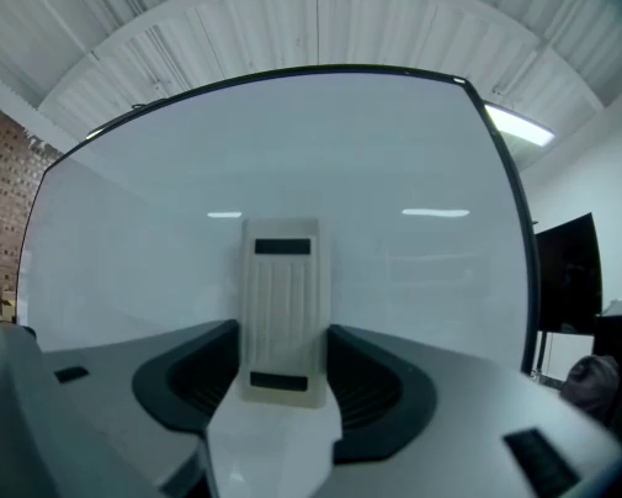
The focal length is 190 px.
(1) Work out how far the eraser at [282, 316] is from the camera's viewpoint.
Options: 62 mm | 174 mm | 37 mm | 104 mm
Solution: 104 mm
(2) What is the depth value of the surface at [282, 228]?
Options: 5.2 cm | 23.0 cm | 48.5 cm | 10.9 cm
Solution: 10.9 cm
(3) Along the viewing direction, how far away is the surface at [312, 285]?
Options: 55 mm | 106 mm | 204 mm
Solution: 106 mm
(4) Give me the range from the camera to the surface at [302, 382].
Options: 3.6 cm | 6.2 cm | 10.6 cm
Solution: 10.6 cm
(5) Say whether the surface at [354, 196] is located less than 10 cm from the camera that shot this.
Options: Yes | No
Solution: No
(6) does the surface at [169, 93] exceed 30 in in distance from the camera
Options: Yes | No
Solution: Yes
